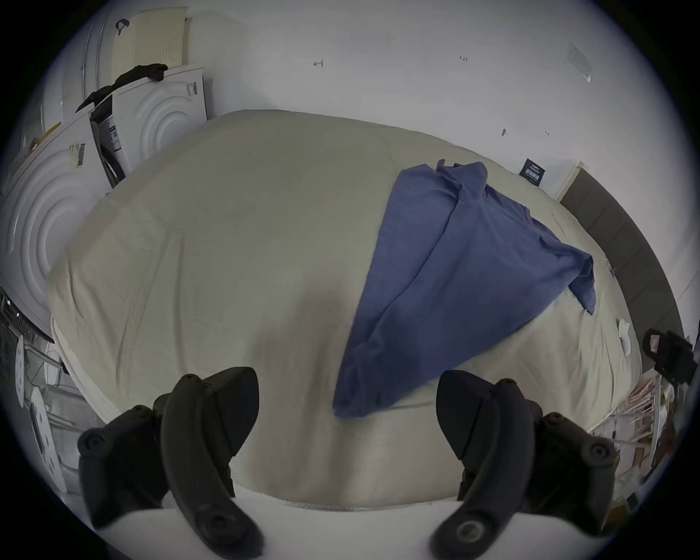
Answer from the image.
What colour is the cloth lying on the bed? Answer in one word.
Blue
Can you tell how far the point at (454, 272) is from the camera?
25.3 cm.
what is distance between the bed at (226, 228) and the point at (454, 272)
31.4 cm.
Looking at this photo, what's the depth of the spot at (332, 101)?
74.6 cm.
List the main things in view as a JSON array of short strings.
["bed", "cloth", "gripper jaws", "white machines with round fronts", "wall", "headboard"]
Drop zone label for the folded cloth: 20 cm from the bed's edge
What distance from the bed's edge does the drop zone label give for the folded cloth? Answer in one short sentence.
The label gives 20 cm from the bed's edge.
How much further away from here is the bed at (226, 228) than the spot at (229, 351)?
8.4 cm.
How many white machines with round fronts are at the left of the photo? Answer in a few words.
Two machines
